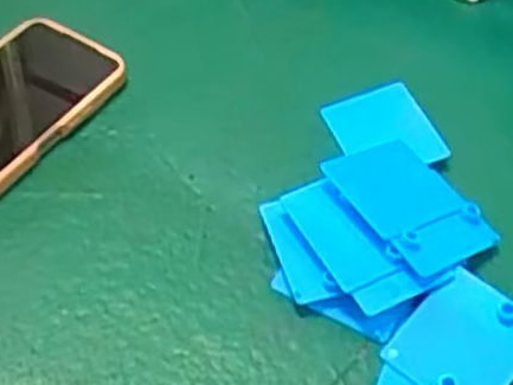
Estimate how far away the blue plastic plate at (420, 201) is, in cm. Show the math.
Edges: (322, 164), (497, 241)
Physical span ≈ 9.9 cm
Apparent span = √((497 - 322)² + (241 - 164)²) = 191 px
Focal length ≈ 900 px
Distance from the camera = focal length × physical span / apparent span = 900 × 9.9 / 191 = 46.6 cm
